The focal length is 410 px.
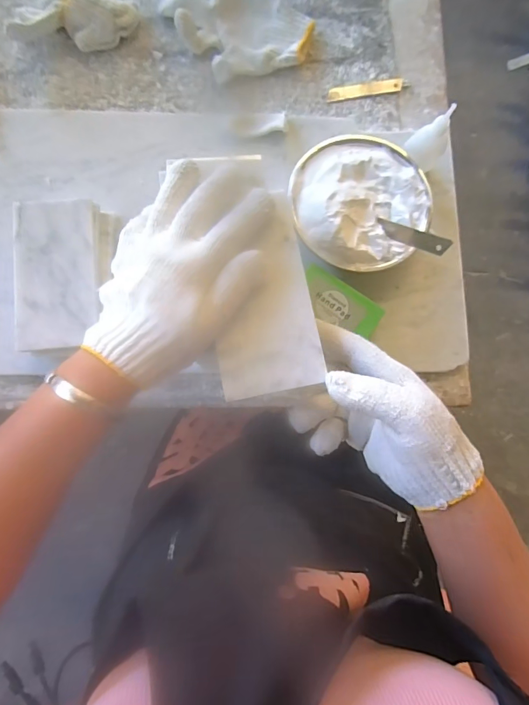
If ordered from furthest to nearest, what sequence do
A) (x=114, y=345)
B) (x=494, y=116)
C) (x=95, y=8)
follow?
(x=494, y=116), (x=95, y=8), (x=114, y=345)

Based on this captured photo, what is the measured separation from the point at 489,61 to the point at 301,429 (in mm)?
1741

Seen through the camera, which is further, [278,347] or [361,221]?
[361,221]

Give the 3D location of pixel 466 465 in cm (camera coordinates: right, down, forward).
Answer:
(13.9, 7.8, 28.4)

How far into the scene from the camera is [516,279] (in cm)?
144.3

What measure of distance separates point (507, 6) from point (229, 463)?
203.2 centimetres

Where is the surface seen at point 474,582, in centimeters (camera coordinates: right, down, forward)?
(15.3, 16.7, 29.9)

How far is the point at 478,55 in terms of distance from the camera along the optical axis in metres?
1.472

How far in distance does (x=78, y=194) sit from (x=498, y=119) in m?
1.577

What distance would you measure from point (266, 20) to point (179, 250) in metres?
0.391

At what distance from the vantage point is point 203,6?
0.484 metres

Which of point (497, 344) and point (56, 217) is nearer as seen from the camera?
point (56, 217)

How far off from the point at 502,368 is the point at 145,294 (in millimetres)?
1592

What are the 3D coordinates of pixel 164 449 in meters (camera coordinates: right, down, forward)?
(-0.148, 0.144, 0.611)

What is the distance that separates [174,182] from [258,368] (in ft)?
0.497

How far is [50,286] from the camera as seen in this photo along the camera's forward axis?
39.9 cm

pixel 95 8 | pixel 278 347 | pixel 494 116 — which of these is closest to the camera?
pixel 278 347

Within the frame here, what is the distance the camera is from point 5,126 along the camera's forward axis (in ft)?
1.502

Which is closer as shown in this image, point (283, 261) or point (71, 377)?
point (71, 377)

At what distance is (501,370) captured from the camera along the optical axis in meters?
1.538

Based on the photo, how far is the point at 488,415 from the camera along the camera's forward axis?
1577 millimetres

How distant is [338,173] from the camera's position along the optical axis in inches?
16.84

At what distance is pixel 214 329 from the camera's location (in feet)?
0.931
